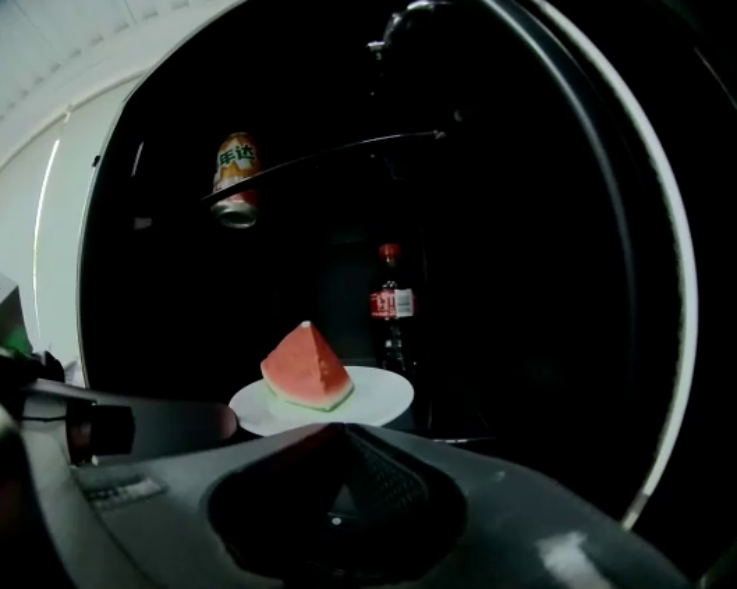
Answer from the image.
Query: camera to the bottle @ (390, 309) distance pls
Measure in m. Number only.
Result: 0.234
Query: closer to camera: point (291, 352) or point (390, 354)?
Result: point (291, 352)
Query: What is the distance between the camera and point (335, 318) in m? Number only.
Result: 0.354
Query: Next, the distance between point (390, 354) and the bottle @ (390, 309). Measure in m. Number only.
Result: 0.054
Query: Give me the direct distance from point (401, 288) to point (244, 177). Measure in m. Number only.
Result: 0.217
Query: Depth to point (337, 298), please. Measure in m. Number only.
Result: 0.357
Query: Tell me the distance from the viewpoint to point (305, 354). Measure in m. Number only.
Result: 0.150
